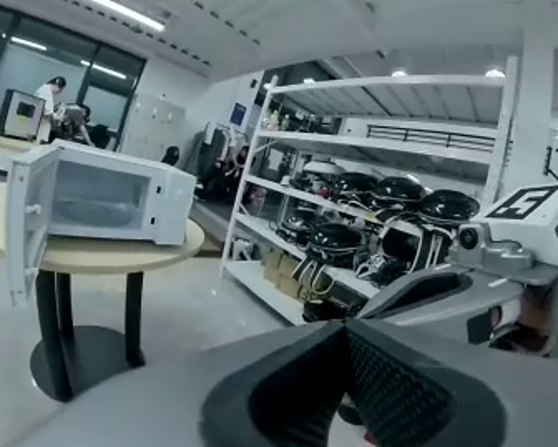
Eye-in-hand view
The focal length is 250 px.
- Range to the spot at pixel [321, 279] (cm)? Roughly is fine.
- The camera is 162 cm from the spot at pixel [321, 279].
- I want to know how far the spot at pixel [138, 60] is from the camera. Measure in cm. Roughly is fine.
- I'd say 431 cm.
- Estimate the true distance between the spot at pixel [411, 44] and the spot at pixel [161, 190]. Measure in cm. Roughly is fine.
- Best guess: 254 cm.
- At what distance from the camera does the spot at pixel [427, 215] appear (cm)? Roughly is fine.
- 110 cm, roughly.
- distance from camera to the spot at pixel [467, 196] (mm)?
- I'd estimate 1061 mm.
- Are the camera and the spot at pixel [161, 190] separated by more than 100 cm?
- no
